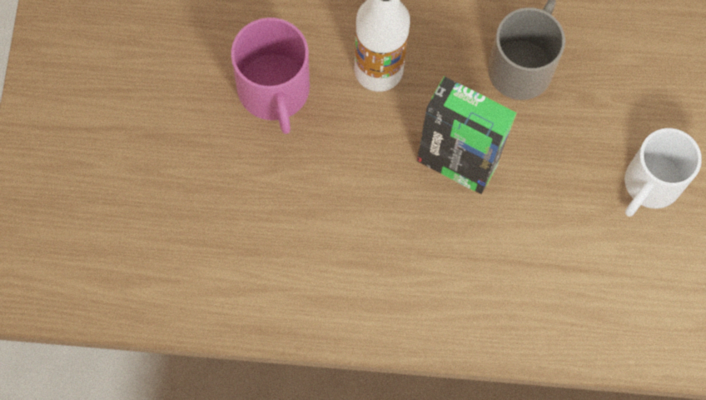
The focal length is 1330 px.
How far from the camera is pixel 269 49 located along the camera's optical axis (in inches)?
63.60

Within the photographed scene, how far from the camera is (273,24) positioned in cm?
154.9

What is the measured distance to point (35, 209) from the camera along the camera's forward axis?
1.57 meters

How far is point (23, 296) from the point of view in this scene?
1536 millimetres

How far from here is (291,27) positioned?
1536 millimetres

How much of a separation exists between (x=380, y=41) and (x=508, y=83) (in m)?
0.19

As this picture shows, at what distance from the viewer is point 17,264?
1547 mm

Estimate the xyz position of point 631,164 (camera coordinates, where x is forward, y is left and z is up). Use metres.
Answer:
(1.563, -0.327, 0.042)

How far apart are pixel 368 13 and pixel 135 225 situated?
373 mm

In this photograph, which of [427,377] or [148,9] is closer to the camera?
[148,9]

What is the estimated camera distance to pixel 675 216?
5.179ft

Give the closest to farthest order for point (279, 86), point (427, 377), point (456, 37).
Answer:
point (279, 86) → point (456, 37) → point (427, 377)

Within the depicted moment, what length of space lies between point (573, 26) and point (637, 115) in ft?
0.45

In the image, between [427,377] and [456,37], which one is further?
[427,377]

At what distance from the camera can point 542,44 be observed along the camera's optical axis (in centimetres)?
162.6

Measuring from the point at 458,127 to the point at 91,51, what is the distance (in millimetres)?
487

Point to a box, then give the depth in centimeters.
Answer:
[464, 134], 144.2 centimeters

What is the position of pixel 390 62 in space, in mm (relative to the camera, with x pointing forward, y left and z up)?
(1541, -43, 160)
